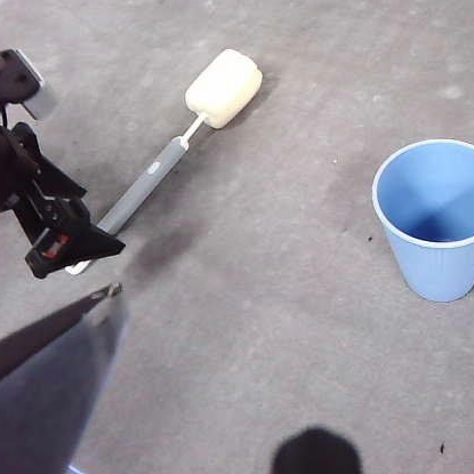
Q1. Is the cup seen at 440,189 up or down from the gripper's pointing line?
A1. down

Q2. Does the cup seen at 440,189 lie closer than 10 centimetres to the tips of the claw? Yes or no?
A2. no

